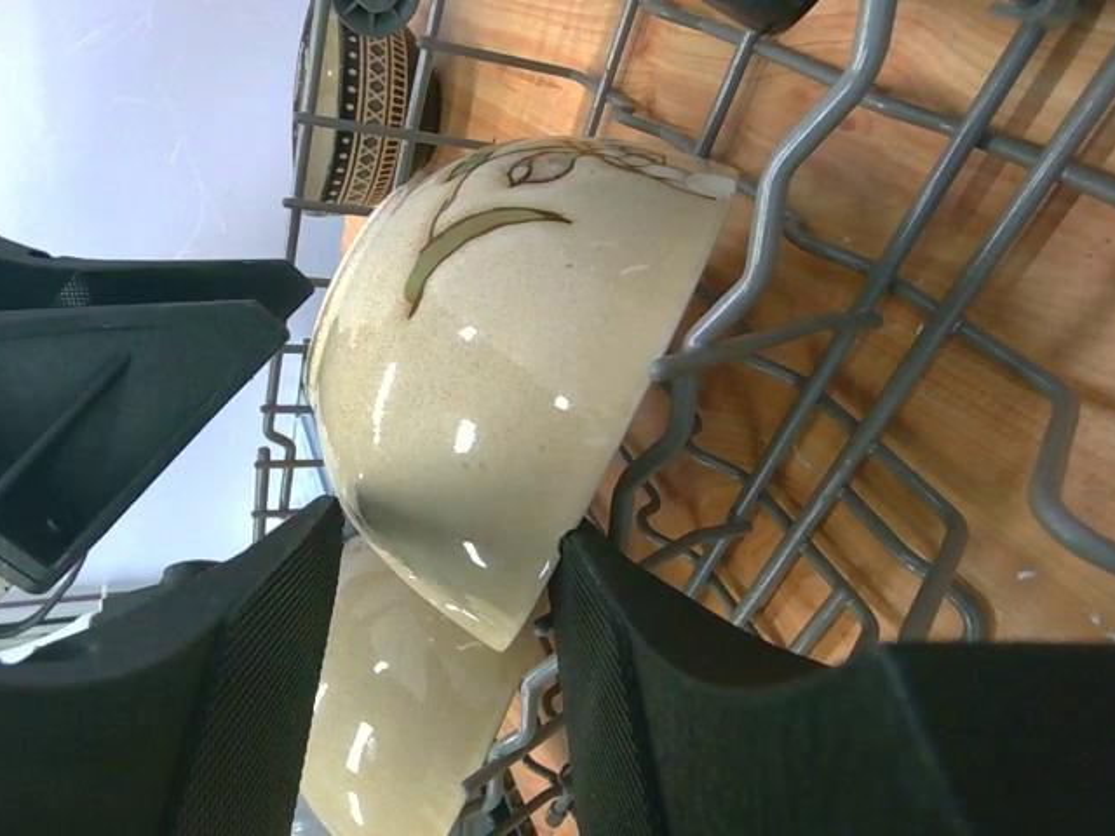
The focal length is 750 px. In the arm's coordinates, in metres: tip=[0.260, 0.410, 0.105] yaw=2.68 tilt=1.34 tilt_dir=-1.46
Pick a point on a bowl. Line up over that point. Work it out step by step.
Bowl: pixel (518, 274)
Spot straight below the gripper: (742, 507)
Error right in the picture ≈ 0.033 m, after correcting for the viewing angle (in raw pixels, the point is left of the landing spot)
Error up in the picture ≈ 0.040 m
Picture right, in the arm's axes = (cos(yaw), sin(yaw)) = (cos(2.68), sin(2.68)) = (-0.895, 0.445)
Picture up, in the arm's axes = (-sin(yaw), cos(yaw)) = (-0.445, -0.895)
Move = error right × picture right + error up × picture up = 0.033 × (-0.895, 0.445) + 0.040 × (-0.445, -0.895) = (-0.047, -0.021) m
New position = tip + move = (0.260, 0.410) + (-0.047, -0.021) = (0.213, 0.389) m
Length of the move = √((-0.047)² + (-0.021)²) = 0.051 m
Lined up to begin with (within 0.02 m)? 0.051 ≥ 0.02, so no
